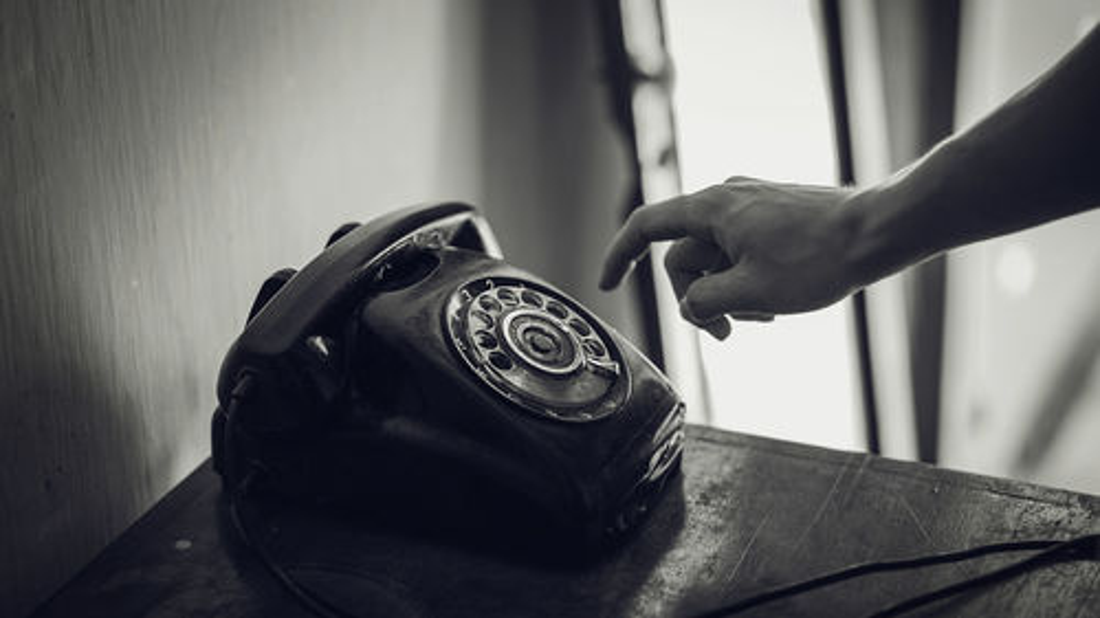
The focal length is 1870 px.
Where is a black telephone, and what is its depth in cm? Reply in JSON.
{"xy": [445, 383], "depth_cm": 98.0}
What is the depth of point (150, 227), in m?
1.054
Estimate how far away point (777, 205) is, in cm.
101.5
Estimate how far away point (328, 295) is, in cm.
98.5
